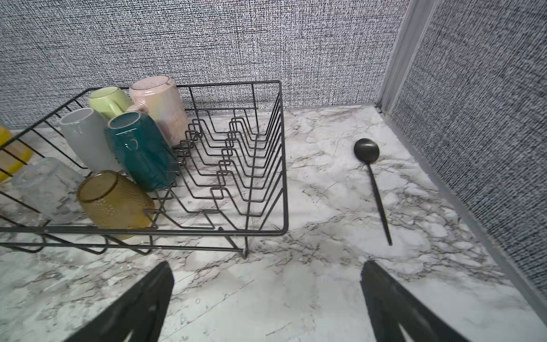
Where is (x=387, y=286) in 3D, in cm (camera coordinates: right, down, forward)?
(4.9, 4.5, 7.7)

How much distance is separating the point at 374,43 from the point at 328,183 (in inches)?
13.16

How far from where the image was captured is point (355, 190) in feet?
1.148

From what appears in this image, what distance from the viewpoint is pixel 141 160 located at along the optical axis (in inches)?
10.91

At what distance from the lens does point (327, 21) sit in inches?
16.50

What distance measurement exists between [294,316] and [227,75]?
491 millimetres

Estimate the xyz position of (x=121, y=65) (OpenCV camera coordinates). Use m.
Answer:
(-0.376, -0.243, 0.494)

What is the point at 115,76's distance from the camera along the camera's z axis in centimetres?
51.1

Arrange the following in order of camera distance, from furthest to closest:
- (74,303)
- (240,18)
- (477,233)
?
(240,18) → (477,233) → (74,303)

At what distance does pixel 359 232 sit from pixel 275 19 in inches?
17.13

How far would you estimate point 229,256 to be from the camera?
284 mm

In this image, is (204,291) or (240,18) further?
(240,18)

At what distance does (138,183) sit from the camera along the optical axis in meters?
0.295

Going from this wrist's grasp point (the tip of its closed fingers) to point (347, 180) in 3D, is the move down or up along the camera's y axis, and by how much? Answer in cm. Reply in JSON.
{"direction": "up", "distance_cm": 2.5}

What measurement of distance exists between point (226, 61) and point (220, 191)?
31.0 cm

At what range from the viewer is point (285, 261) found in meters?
0.275

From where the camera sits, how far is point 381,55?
0.457 meters

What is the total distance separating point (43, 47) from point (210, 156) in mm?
497

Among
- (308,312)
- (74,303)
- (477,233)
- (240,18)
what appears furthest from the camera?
(240,18)

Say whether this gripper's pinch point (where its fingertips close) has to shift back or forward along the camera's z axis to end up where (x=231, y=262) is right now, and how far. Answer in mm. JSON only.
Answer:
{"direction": "forward", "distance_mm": 184}

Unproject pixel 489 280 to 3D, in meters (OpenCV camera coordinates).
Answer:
(0.286, 0.136, 0.244)

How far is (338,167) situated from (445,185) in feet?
0.755

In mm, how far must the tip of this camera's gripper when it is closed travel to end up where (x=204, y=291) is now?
211

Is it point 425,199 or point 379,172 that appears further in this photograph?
point 379,172

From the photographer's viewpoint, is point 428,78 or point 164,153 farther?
point 428,78

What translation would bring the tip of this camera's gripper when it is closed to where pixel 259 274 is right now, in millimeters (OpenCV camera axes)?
(-11, 90, 170)

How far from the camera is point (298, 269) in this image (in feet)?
0.872
